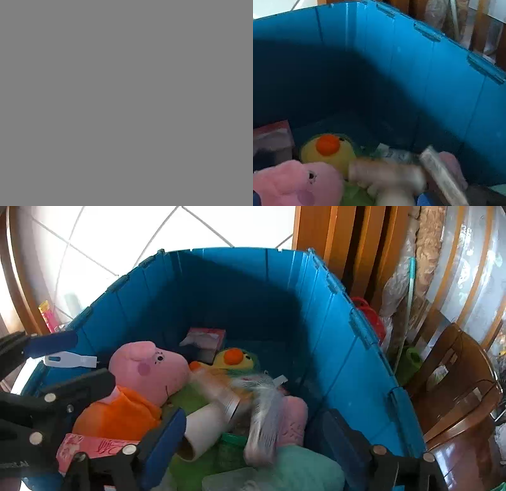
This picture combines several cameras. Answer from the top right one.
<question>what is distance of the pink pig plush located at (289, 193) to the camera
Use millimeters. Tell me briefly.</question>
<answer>The distance between the lens and the pink pig plush located at (289, 193) is 186 mm.</answer>
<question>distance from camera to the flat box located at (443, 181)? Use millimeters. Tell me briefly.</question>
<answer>In this image, the depth of the flat box located at (443, 181) is roughly 254 mm.</answer>
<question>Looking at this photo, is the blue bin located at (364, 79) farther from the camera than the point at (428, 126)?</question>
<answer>yes</answer>
